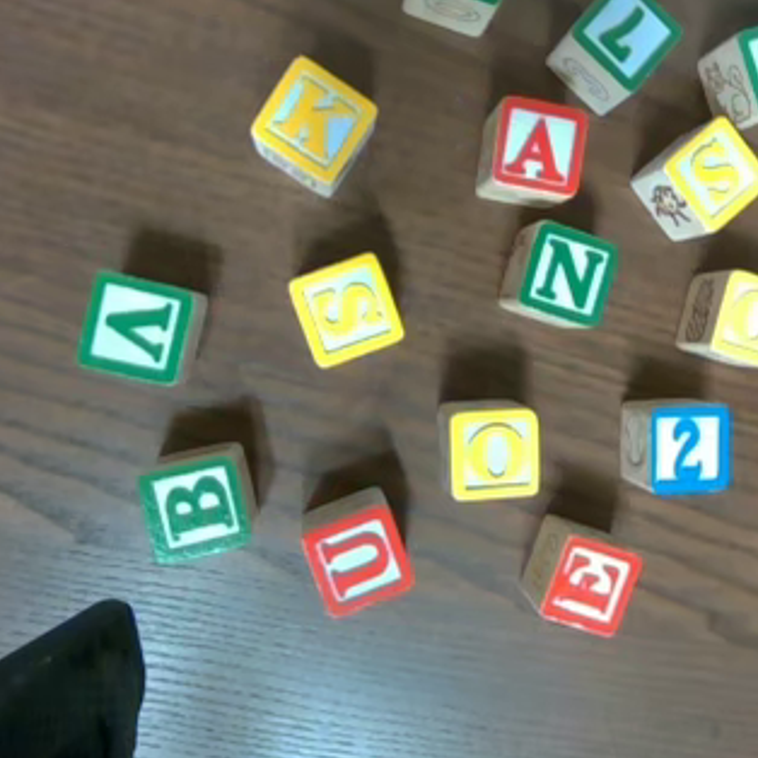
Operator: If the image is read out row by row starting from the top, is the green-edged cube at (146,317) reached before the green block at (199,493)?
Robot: yes
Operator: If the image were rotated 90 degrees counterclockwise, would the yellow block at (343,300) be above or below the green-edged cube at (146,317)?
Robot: above
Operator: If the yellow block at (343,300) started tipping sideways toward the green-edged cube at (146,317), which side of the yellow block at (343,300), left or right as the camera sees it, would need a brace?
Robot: left
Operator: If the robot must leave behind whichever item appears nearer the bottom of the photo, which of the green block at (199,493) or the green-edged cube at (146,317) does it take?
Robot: the green-edged cube
